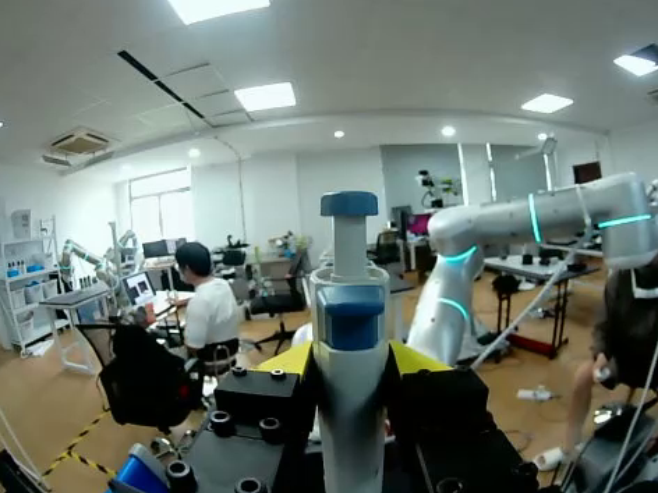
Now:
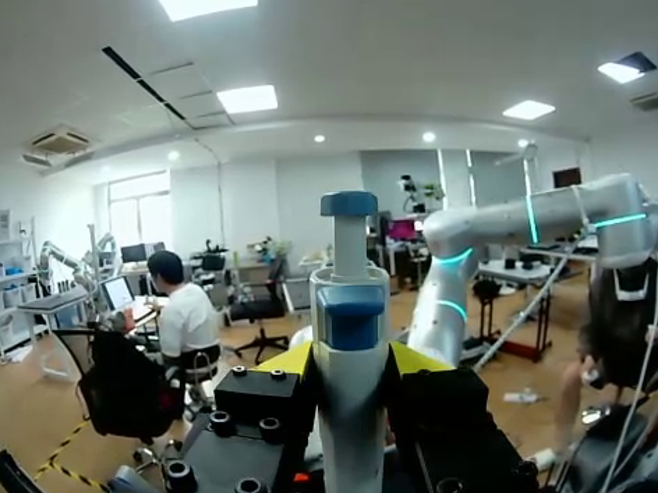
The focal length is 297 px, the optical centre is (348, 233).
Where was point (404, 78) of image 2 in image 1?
[421, 73]
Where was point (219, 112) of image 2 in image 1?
[238, 110]
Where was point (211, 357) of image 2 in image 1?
[230, 350]
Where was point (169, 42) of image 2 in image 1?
[183, 44]
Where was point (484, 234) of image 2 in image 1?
[487, 233]
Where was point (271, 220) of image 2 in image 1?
[292, 215]
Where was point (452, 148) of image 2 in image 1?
[471, 142]
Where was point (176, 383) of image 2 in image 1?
[194, 375]
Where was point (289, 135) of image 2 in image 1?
[308, 131]
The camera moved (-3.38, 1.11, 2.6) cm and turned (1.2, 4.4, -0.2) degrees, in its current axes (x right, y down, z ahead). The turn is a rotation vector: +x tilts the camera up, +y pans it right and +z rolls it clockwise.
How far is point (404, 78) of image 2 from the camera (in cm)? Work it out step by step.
Match in image 1: (421, 73)
Lens distortion: too large to triangulate
Depth by eye ~ 273.0 cm
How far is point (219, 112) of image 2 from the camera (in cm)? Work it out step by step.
Match in image 1: (238, 110)
Lens distortion: too large to triangulate
Depth by eye ~ 300.9 cm
